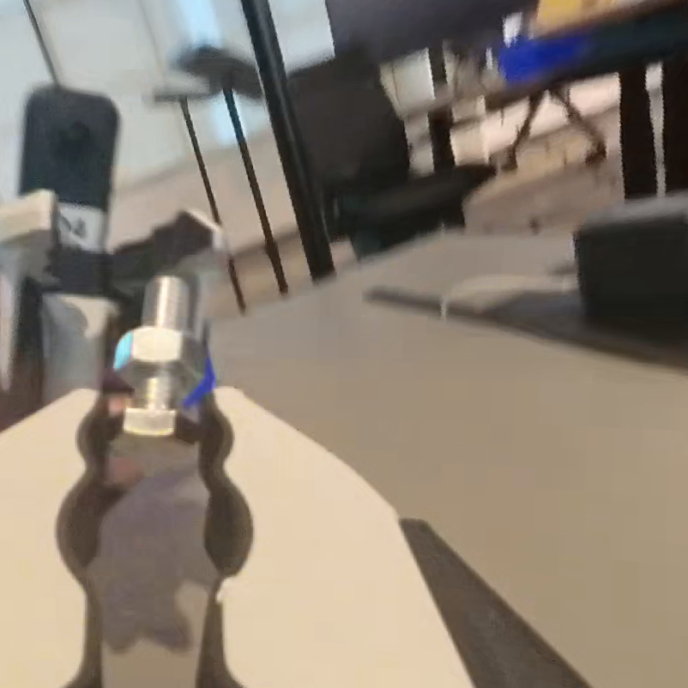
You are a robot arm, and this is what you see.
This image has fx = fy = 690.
What distance separates pixel (510, 499) from pixel (548, 172)?
1) 5044 mm
2) 2644 mm
1)

What distance separates pixel (401, 173) from pixel (42, 293)?
1) 2835 mm
2) 27427 mm
3) 12871 mm
4) 6041 mm
1)

What distance separates pixel (316, 683) from pixel (250, 414)?
1) 432 mm
2) 218 mm
3) 110 mm
4) 55 mm
4)

